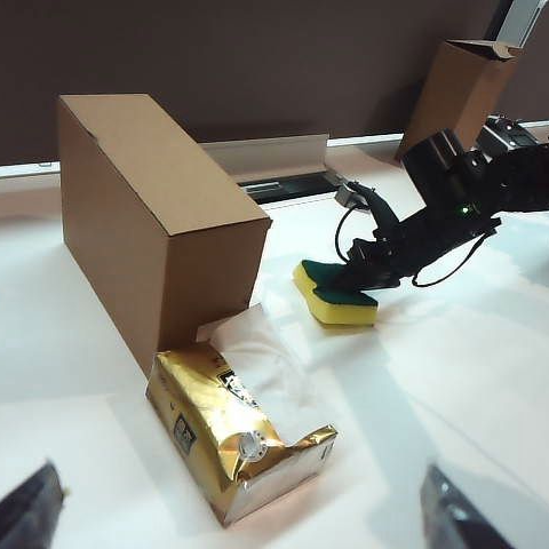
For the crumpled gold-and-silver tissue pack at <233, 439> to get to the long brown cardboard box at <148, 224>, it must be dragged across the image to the left.
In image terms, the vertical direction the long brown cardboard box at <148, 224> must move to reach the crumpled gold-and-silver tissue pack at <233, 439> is down.
